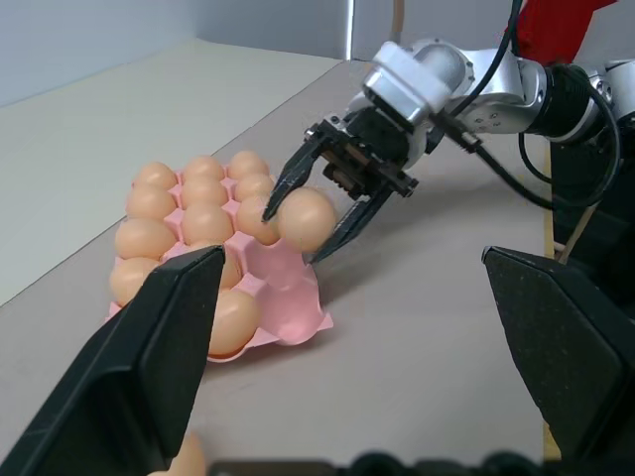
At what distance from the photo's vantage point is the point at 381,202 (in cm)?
28.0

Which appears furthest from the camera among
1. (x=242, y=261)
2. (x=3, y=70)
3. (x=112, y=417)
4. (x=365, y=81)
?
(x=3, y=70)

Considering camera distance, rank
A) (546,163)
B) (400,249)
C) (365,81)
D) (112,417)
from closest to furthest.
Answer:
(112,417) → (365,81) → (400,249) → (546,163)

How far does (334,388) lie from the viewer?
9.52 inches

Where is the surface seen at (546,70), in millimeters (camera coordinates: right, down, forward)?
(187, -139, 314)

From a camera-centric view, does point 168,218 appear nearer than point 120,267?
No

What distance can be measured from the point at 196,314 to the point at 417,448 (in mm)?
185

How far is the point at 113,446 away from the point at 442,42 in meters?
0.325

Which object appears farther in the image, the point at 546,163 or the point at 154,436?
the point at 546,163

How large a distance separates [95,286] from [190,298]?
0.892 ft

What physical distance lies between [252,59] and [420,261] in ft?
2.170

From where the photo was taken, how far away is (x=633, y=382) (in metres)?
0.062

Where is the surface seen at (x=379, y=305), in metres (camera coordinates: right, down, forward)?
(0.046, 0.050, 0.294)

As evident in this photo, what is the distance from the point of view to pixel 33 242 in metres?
0.348

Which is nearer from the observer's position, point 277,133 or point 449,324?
point 449,324

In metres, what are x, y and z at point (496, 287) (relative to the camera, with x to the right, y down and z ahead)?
(0.045, 0.012, 0.097)

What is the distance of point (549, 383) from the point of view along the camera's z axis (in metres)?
0.076

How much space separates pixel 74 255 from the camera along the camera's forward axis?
333 mm

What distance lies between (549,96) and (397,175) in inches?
6.20

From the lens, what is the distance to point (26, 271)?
31.8cm

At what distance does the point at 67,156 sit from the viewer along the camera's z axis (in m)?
0.477

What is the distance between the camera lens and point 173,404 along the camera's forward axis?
71mm

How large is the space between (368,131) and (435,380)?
17.0cm
